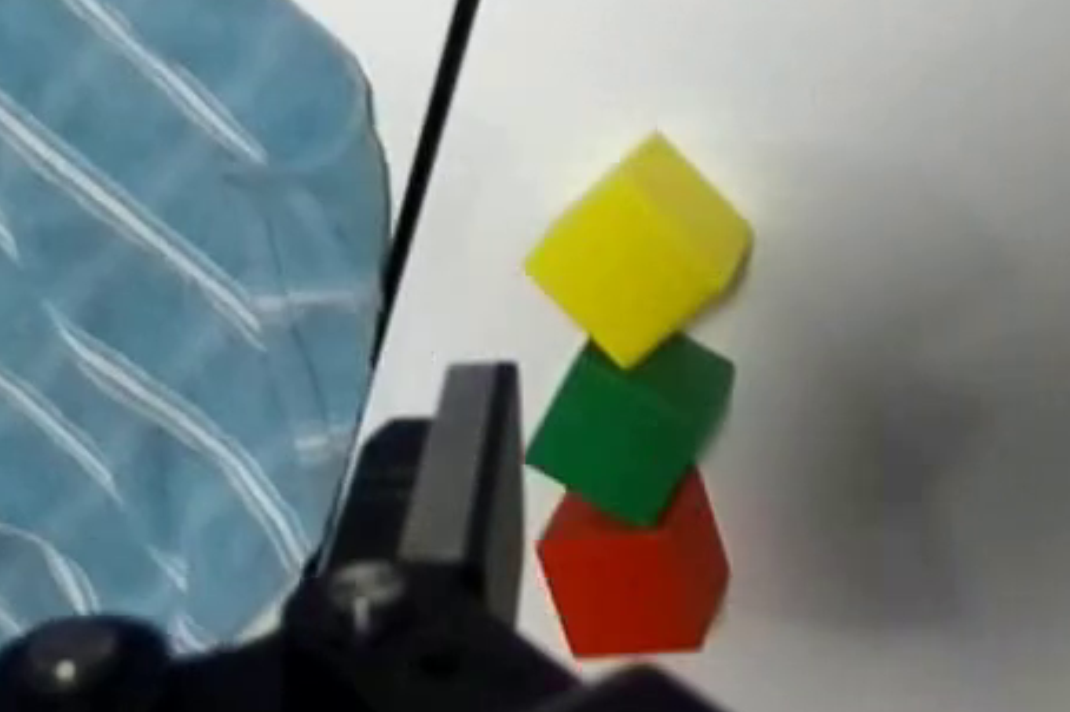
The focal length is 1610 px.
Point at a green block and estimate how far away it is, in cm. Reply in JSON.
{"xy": [630, 416], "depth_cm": 53.3}
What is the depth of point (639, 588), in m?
0.552
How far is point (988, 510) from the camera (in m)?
0.565
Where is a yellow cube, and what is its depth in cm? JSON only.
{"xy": [642, 251], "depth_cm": 50.6}
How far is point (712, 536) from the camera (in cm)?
58.6
